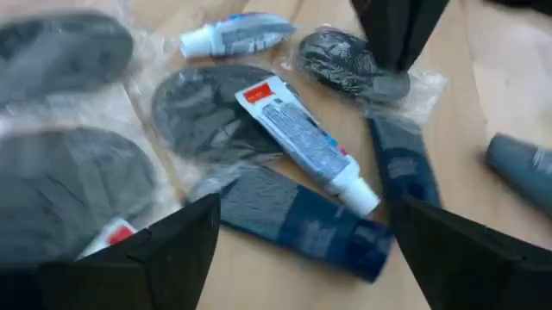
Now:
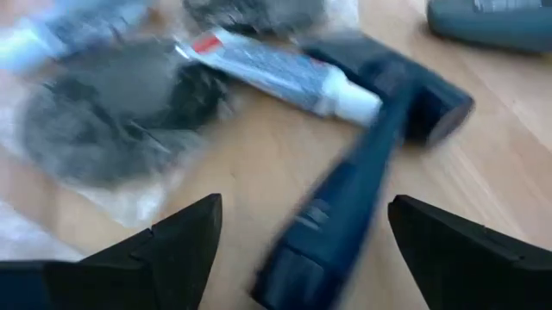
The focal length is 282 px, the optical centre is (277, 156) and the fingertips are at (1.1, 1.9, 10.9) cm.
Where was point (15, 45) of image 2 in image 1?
[198, 39]
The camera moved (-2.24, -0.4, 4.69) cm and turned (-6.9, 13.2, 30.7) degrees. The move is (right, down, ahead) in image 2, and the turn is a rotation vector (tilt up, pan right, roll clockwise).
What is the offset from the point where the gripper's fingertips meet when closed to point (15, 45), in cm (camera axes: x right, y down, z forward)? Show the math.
In image 1: (198, 39)
Lens distortion: small
Without the rotation = (198, 39) rotated by (6.9, -13.2, -30.7) degrees = (48, 68)
Disparity in x = 48 − 15 = 33 px
Pixels from centre = 48 − 277 = -229 px
Depth = (focal length × move right − pixels from centre × move ahead) / disparity = (282 × (-2.24) − (-229) × 4.69) / 33 = (-631.68 − (-1074.01)) / 33 = 442.33 / 33 = 13.4 cm
Right of the camera ≈ -12.6 cm
Down from the camera ≈ -5.3 cm
Offset = (right, down, depth) − fingertips = (-12.6, -5.3, 13.4) − (1.1, 1.9, 10.9) = (-13.7, -7.2, 2.5) cm
Between the fingers? no
